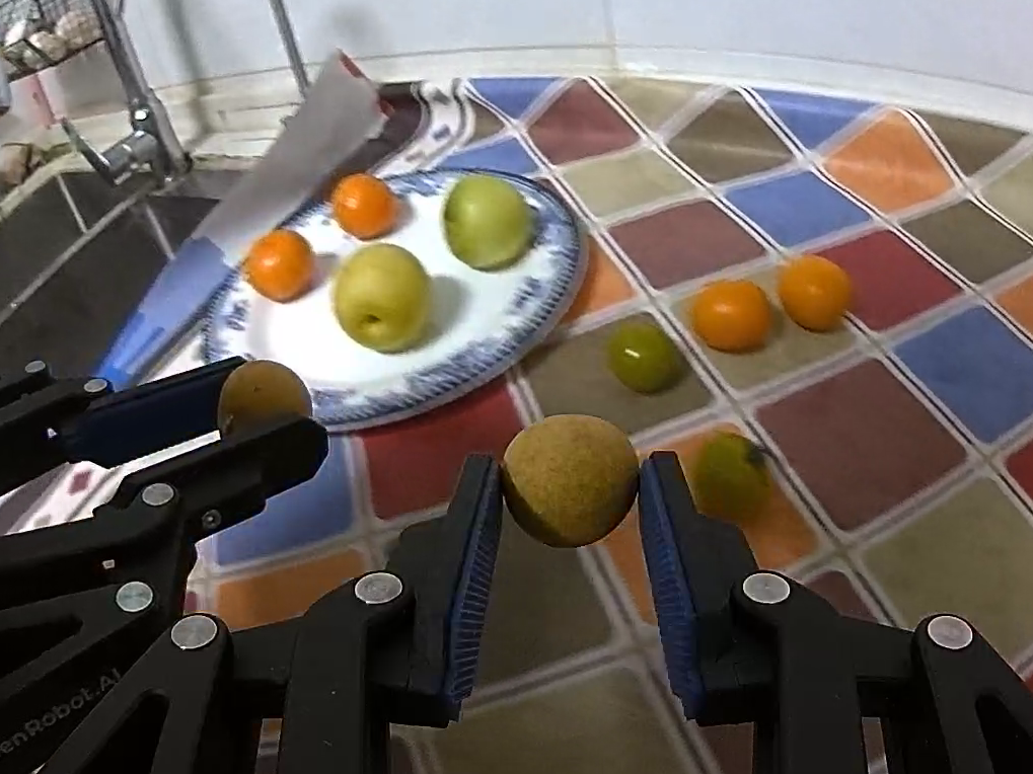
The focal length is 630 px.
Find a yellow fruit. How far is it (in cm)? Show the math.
Pixel: (569, 466)
Opposite edges: (571, 414), (571, 546)
Span in pixels = 546 - 414 = 132 px
Actual span ≈ 2.6 cm
Distance = focal length * actual span / span in pixels = 630 * 2.6 / 132 = 12.4 cm
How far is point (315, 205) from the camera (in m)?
0.431
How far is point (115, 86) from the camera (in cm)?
69.5
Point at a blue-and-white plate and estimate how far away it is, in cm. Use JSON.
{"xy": [490, 320], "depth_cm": 29.6}
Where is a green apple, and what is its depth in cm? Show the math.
Pixel: (383, 288)
Opposite edges: (381, 243), (381, 351)
Span in pixels = 351 - 243 = 108 px
Actual span ≈ 5.0 cm
Distance = focal length * actual span / span in pixels = 630 * 5.0 / 108 = 29.2 cm
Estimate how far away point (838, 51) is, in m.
0.367
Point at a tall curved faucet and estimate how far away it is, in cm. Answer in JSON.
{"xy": [152, 146], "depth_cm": 54.8}
